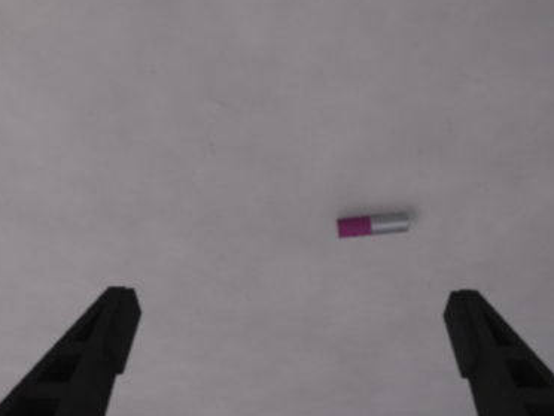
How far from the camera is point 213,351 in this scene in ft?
1.50

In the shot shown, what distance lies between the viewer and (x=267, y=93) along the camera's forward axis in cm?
27.6

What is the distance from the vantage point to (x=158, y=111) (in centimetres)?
28.5

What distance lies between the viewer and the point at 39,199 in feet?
1.10

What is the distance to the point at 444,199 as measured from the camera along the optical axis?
0.33m

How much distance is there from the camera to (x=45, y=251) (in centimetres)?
37.0

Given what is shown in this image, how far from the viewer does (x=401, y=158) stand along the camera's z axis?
30.6 cm

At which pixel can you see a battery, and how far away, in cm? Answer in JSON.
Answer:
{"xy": [373, 225], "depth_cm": 33.0}

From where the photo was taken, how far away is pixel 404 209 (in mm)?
336
